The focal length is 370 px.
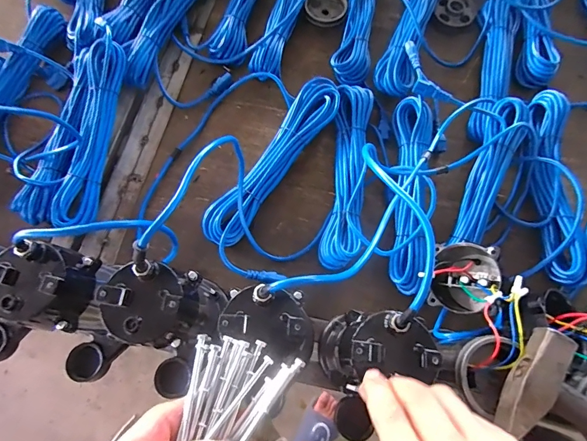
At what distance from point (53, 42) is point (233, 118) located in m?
0.404

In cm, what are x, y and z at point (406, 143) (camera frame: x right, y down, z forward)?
(20.5, -13.9, 68.1)

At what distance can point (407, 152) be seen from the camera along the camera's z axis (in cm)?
67.7

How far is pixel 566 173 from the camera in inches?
24.70

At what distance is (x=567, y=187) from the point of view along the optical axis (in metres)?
0.622

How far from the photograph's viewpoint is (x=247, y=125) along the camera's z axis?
2.378ft

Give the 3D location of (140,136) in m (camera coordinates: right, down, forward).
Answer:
(-0.294, -0.160, 0.707)

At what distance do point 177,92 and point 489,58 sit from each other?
2.083 feet

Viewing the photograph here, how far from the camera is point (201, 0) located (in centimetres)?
79.8

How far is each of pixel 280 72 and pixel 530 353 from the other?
61.7cm

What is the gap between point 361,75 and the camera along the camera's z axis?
2.400ft

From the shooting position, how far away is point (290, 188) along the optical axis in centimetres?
66.6

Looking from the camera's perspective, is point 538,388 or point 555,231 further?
point 555,231

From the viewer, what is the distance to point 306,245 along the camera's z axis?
638 mm

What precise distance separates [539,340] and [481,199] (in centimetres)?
27.5

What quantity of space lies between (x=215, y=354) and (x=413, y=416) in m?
0.148

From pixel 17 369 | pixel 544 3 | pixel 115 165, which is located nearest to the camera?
pixel 115 165

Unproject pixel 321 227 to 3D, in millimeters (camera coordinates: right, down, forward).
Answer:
(47, 12, 645)

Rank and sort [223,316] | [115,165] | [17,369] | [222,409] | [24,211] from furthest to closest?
[17,369]
[115,165]
[24,211]
[223,316]
[222,409]

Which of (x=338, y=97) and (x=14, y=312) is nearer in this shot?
(x=14, y=312)

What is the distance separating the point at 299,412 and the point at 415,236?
983 millimetres

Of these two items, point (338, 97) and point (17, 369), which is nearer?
point (338, 97)

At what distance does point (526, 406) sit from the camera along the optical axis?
1.214 feet
